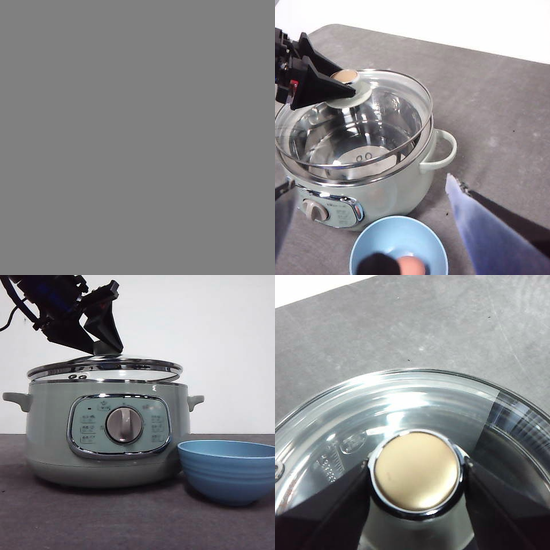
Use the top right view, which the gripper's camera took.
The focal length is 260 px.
<question>how much do we shift the wrist sideways to center the fingers on the pinkish-tan egg at (411, 266)</question>
<answer>5 centimetres right</answer>
<question>As the gripper's camera sees it, which way, up or down, to aim at the pinkish-tan egg at (411, 266)?</question>
<answer>down</answer>
